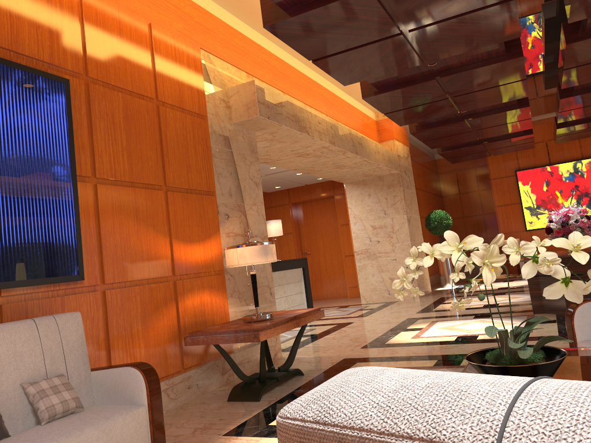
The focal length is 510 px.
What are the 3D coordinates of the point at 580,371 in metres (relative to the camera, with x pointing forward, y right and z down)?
(2.04, 1.14, 0.68)

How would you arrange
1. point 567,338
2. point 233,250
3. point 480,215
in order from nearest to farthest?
point 233,250 → point 567,338 → point 480,215

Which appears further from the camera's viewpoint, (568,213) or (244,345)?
(568,213)

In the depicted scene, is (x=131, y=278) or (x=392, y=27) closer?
(x=131, y=278)

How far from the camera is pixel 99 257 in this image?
378 cm

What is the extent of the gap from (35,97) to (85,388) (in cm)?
192

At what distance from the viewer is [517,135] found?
11.8 metres

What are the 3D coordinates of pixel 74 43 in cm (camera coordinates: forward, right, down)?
(389, -168, -120)

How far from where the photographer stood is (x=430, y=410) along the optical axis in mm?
337

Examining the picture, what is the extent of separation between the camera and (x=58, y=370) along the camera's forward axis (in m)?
2.94

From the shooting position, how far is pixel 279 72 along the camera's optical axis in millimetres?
7216

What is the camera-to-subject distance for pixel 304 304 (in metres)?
10.3

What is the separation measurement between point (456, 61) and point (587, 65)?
2.07m

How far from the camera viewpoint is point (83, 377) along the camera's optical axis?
10.1ft

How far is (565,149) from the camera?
1402cm

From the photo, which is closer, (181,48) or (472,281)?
(472,281)

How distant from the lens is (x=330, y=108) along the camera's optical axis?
892 cm

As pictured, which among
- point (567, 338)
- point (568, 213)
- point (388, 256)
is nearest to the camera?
point (567, 338)

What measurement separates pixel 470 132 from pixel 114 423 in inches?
376

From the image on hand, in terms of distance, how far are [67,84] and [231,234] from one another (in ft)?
7.72

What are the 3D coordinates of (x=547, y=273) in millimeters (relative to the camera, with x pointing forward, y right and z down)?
(1709, 842, 241)

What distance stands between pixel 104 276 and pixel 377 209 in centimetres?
830

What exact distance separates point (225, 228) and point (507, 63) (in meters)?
4.28
